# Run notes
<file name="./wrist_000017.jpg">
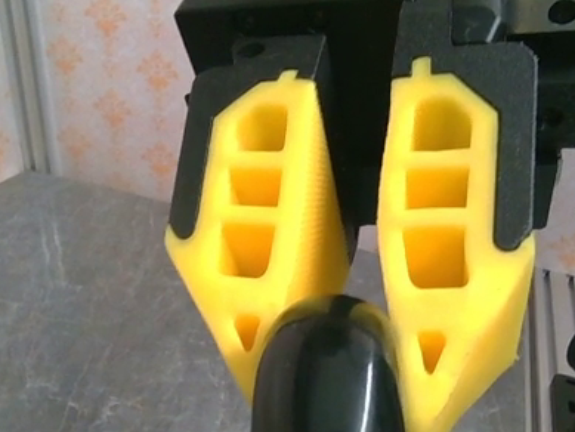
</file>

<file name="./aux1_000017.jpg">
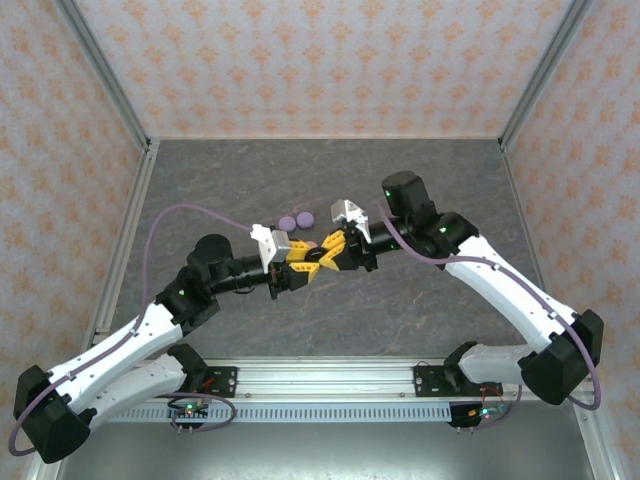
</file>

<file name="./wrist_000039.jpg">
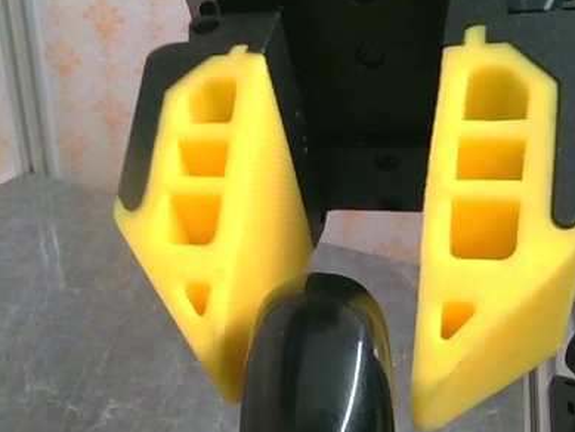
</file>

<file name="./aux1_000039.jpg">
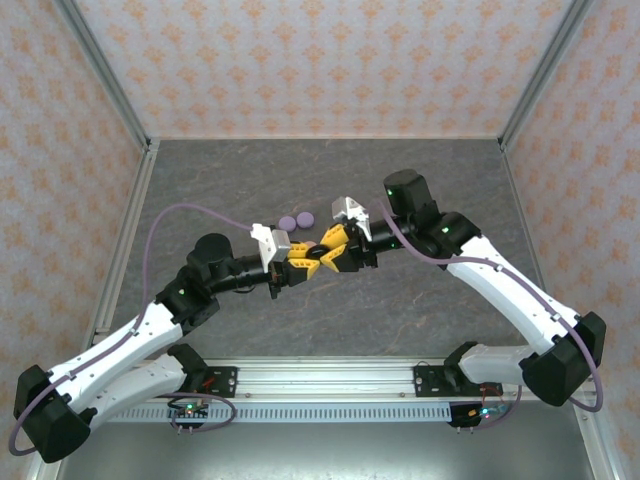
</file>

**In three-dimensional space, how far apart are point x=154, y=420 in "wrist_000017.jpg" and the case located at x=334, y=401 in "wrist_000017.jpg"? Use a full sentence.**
The estimated distance from the case located at x=334, y=401 in "wrist_000017.jpg" to point x=154, y=420 in "wrist_000017.jpg" is 42.6 cm.

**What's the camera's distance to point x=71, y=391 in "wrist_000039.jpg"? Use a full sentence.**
The z-distance from the camera to point x=71, y=391 in "wrist_000039.jpg" is 48.1 cm.

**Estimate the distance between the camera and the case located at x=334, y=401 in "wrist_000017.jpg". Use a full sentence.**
From where the picture was taken, the case located at x=334, y=401 in "wrist_000017.jpg" is about 6.9 cm away.

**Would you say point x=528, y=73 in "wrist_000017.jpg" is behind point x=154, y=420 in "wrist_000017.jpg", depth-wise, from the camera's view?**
No.

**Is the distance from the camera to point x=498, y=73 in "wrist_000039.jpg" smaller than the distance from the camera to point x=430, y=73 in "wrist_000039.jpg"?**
Yes.

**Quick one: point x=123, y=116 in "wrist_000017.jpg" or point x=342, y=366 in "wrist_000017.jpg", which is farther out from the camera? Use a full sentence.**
Of the pair point x=342, y=366 in "wrist_000017.jpg" and point x=123, y=116 in "wrist_000017.jpg", the one farther out is point x=123, y=116 in "wrist_000017.jpg".

